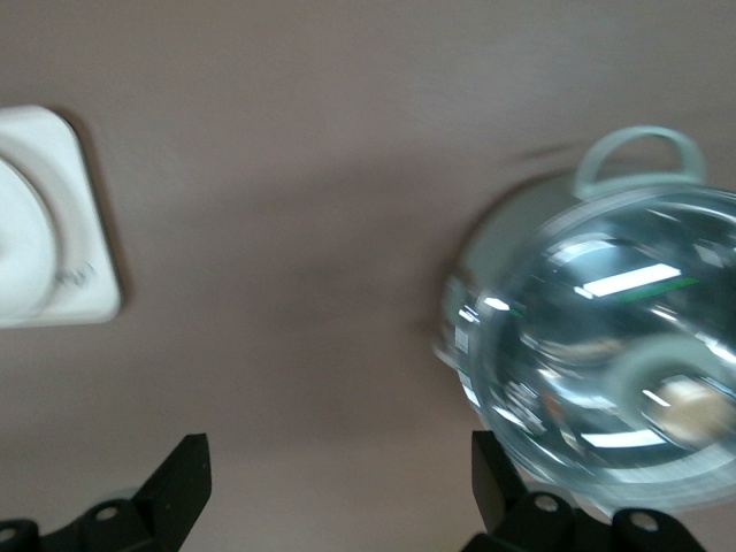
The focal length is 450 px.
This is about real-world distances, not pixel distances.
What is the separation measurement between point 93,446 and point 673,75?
29.20 inches

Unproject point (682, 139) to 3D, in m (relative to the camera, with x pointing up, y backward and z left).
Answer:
(0.116, -0.371, -0.262)

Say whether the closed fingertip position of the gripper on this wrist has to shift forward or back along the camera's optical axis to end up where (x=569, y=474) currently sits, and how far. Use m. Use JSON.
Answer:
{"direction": "forward", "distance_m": 0.179}

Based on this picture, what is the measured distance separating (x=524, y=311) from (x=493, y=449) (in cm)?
27.3

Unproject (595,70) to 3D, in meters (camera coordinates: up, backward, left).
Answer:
(0.172, -0.366, -0.186)

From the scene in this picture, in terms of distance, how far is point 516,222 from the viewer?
0.348 meters

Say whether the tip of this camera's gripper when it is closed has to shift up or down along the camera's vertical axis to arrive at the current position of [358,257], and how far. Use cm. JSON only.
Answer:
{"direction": "up", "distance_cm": 8.0}

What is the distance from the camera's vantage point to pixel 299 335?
0.478 meters

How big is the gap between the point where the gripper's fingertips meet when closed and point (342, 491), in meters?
0.425

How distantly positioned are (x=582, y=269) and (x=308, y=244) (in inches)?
9.95

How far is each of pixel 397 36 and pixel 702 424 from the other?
0.356 meters

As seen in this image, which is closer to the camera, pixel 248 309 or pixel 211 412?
pixel 248 309

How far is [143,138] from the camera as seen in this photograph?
0.432m

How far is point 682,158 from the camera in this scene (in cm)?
37.5

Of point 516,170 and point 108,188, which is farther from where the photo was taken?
point 108,188

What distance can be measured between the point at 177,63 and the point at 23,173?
0.677 feet

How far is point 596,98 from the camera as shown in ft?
1.222

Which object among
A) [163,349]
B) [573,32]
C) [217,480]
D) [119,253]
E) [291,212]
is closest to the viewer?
[573,32]

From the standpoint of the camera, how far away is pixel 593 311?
38.3 centimetres

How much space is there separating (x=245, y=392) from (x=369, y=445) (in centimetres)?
15.5

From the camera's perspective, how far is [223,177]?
0.434 meters

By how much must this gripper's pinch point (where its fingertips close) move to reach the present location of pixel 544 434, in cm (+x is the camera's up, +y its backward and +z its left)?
(-6.5, -18.8, -14.9)

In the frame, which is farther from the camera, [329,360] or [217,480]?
[217,480]

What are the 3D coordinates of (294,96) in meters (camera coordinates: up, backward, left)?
(0.165, -0.403, 0.069)

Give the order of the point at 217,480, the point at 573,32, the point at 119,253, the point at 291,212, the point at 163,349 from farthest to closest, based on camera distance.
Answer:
the point at 217,480 → the point at 163,349 → the point at 119,253 → the point at 291,212 → the point at 573,32

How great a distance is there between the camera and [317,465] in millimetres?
530

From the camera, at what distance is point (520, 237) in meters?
0.311
